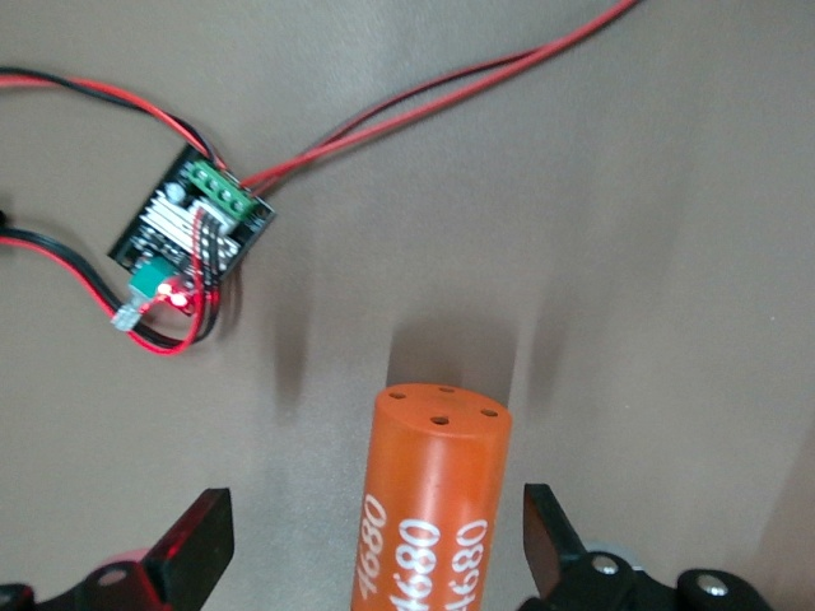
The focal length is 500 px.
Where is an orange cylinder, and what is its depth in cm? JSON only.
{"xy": [439, 438], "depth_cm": 14.3}
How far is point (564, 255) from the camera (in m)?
0.17
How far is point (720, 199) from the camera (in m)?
0.17
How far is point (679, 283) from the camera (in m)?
0.18
